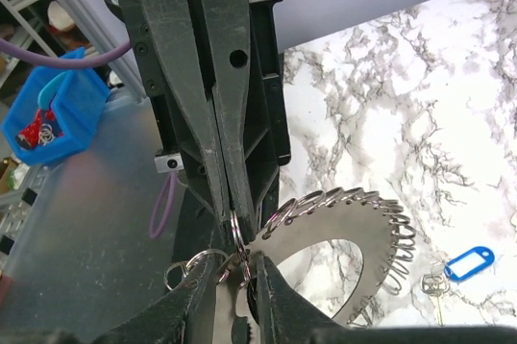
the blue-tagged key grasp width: 2.4 cm
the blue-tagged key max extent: 5.1 cm
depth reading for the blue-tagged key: 36.4 cm
